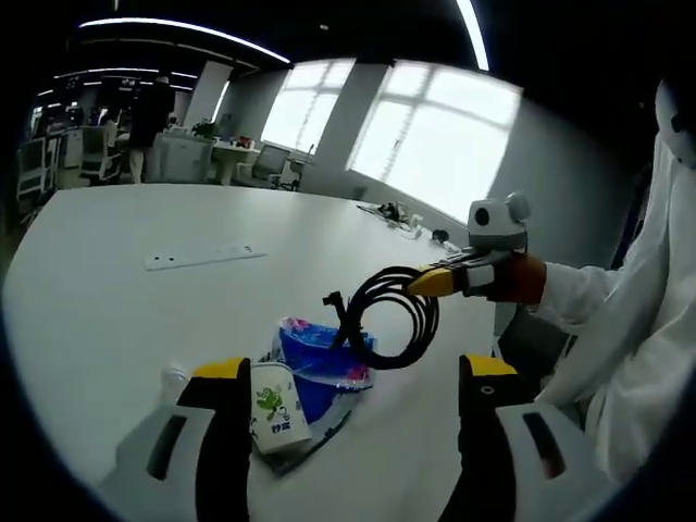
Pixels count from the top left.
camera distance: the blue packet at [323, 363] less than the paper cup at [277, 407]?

No.

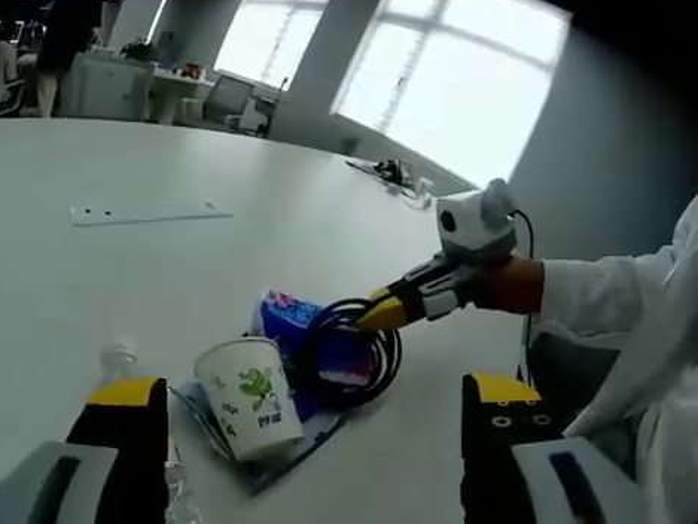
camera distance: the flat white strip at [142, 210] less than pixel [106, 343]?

No.

